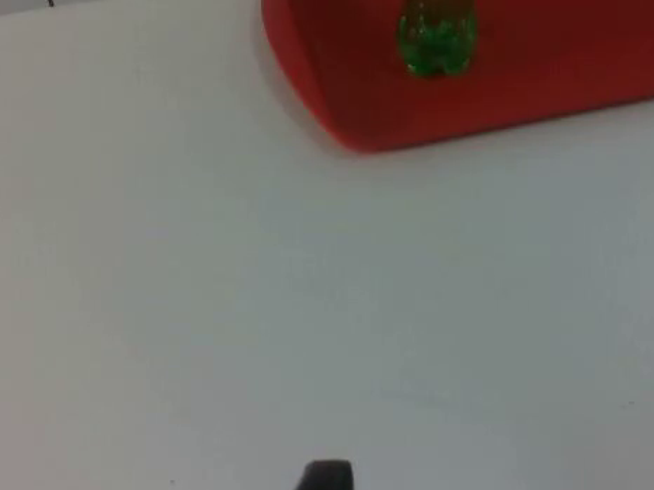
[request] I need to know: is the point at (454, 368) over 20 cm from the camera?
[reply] Yes.
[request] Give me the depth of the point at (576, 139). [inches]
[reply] About 23.1 in.
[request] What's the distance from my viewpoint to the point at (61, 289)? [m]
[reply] About 0.524 m.
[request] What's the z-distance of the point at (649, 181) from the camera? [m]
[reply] About 0.555 m.
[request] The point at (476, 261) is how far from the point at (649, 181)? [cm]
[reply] About 13.5 cm.
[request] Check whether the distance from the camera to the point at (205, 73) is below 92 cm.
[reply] Yes.
